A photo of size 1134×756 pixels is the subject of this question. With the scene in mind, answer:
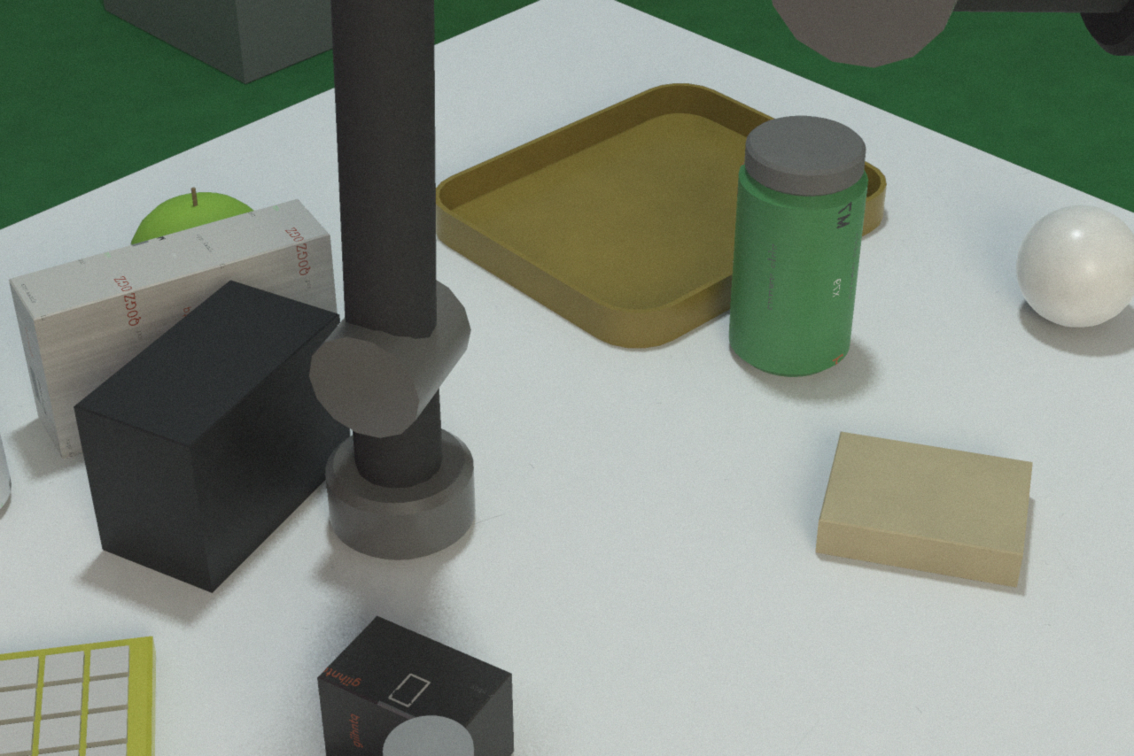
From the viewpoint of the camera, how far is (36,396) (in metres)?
0.932

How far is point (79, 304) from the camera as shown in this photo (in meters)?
0.879

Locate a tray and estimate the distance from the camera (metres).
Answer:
(619,213), 1.106 metres

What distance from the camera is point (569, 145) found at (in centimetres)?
115.9

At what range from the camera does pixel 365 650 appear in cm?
74.5

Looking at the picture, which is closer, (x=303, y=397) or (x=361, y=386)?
(x=361, y=386)

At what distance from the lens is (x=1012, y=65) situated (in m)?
2.730

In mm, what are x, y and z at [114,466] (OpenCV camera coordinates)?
(-203, 40, 824)

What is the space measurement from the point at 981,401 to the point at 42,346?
18.72 inches

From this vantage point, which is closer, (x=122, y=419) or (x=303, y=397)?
(x=122, y=419)

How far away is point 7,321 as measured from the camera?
3.346 feet

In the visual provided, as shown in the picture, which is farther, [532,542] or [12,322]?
[12,322]

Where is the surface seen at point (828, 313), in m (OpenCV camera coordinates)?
(0.136, -0.033, 0.950)

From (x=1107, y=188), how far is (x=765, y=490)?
168.8 cm

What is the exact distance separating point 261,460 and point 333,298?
13.5 cm

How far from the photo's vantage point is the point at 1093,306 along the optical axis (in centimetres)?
97.8

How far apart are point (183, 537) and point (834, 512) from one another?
11.77 inches

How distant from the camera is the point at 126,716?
0.757 metres
